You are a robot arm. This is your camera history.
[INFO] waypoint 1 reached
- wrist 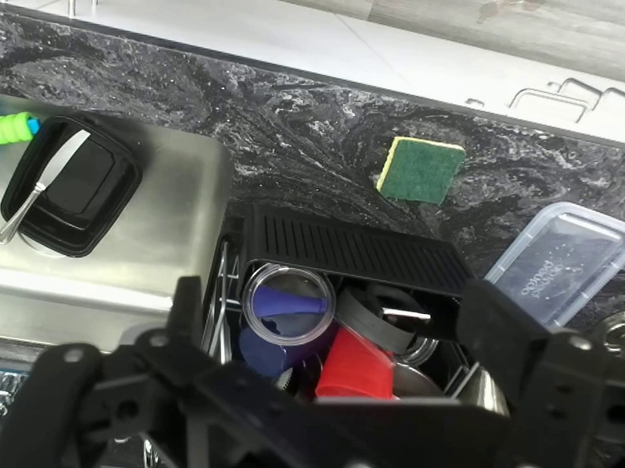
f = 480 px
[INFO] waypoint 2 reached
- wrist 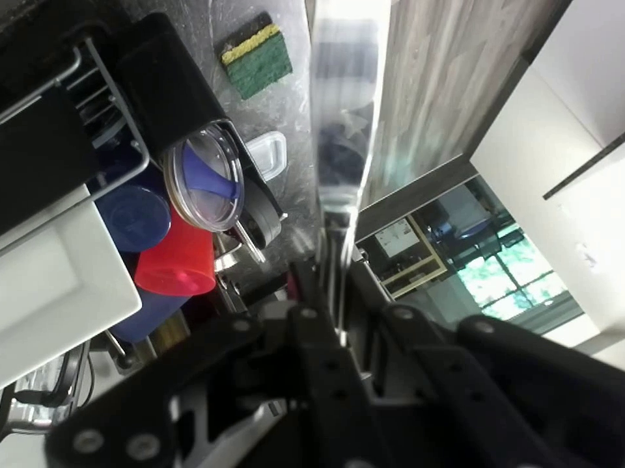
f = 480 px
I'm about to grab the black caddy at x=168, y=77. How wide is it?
Just about 2.2 in.
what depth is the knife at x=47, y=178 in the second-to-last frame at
I'd estimate 28.2 in.
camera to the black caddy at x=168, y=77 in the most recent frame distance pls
I'd say 13.7 in.
